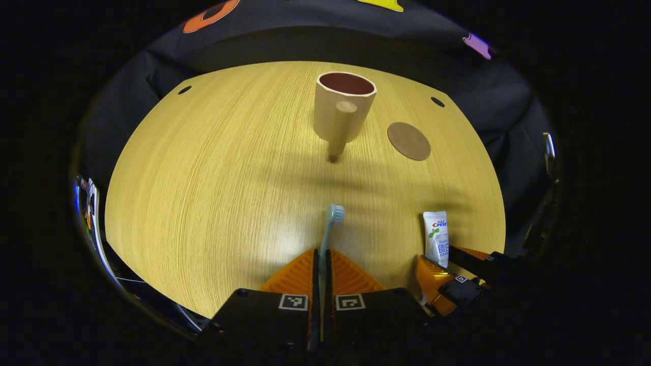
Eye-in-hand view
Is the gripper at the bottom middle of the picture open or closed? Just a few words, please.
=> Closed, gripping something
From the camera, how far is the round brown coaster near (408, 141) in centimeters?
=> 27.6 cm, roughly.
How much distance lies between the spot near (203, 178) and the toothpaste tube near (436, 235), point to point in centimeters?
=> Just about 35.1 cm.
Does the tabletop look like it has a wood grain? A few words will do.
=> Yes, it does
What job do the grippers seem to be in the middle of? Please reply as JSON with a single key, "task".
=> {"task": "handling a toothbrush and a toothpaste tube, perhaps to put them in the mug or apply toothpaste"}
